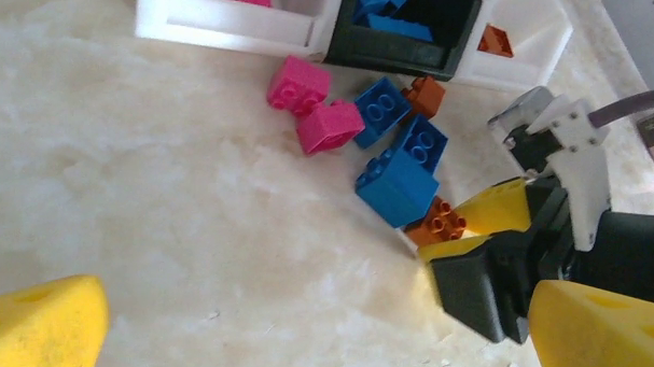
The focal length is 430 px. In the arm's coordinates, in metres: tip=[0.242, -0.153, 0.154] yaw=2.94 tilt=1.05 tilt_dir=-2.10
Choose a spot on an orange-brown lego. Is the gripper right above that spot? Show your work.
Orange-brown lego: pixel (426, 94)
Spot straight below the gripper: (173, 342)
Gap right in the image ≈ 0.151 m
Gap up in the image ≈ 0.175 m
Image right, in the arm's axes = (cos(yaw), sin(yaw)) = (cos(2.94), sin(2.94)) = (-0.980, 0.200)
Image up, in the arm's axes = (-sin(yaw), cos(yaw)) = (-0.200, -0.980)
Move = gap right * image right + gap up * image up = 0.151 * (-0.980, 0.200) + 0.175 * (-0.200, -0.980) = (-0.183, -0.141) m
New position = tip + move = (0.242, -0.153) + (-0.183, -0.141) = (0.059, -0.294) m
Length of the move = sqrt((-0.183)^2 + (-0.141)^2) = 0.231 m
Lined up (within 0.02 m)? 0.231 >= 0.02, so no
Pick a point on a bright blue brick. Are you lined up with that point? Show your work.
Bright blue brick: pixel (383, 107)
Spot straight below the gripper: (173, 342)
Gap right in the image ≈ 0.117 m
Gap up in the image ≈ 0.158 m
Image right, in the arm's axes = (cos(yaw), sin(yaw)) = (cos(2.94), sin(2.94)) = (-0.980, 0.200)
Image up, in the arm's axes = (-sin(yaw), cos(yaw)) = (-0.200, -0.980)
Move = gap right * image right + gap up * image up = 0.117 * (-0.980, 0.200) + 0.158 * (-0.200, -0.980) = (-0.146, -0.131) m
New position = tip + move = (0.242, -0.153) + (-0.146, -0.131) = (0.096, -0.284) m
Length of the move = sqrt((-0.146)^2 + (-0.131)^2) = 0.196 m
Lined up (within 0.02 m)? 0.196 >= 0.02, so no
